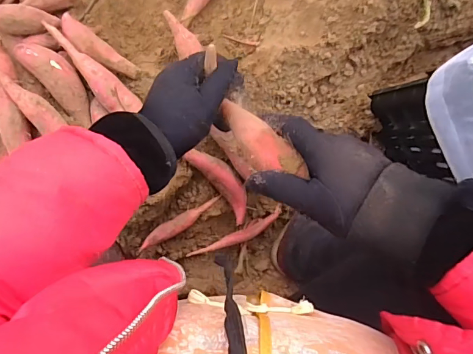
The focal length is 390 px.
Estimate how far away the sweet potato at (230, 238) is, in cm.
63.8
